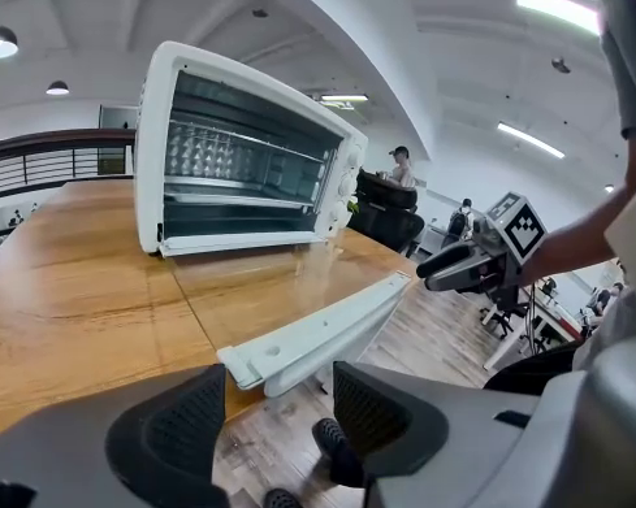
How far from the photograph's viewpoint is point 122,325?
120 mm

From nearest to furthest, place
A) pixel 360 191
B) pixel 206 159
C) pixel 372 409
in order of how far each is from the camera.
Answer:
pixel 372 409 → pixel 206 159 → pixel 360 191

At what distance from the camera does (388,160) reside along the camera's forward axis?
185.11 inches

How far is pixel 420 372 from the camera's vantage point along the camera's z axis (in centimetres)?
122.5

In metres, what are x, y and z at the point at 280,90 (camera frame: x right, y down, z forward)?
(-0.043, -0.231, 0.231)

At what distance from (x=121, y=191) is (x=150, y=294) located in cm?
58.4

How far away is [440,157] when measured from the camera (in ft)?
13.594

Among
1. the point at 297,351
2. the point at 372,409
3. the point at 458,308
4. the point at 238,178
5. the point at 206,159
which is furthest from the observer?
the point at 458,308

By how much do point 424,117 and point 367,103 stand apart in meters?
1.924

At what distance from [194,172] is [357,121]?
5569 millimetres

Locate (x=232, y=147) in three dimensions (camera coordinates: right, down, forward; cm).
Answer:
(-21.0, -28.1, 44.4)

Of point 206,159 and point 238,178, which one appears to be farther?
point 238,178

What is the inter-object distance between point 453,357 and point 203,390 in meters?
2.072

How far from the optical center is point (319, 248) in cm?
47.2

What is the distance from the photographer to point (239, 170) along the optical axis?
488mm

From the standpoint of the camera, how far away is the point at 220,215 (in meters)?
0.328

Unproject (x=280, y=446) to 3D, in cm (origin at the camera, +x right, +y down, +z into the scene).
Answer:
(-11.6, 78.0, 58.0)

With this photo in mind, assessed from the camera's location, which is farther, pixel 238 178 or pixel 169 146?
pixel 238 178

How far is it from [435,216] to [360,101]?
3.303 meters

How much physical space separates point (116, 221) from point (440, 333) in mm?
2383

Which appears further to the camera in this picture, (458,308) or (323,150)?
(458,308)

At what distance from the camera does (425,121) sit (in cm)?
316.4

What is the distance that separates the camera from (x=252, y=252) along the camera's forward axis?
340 mm
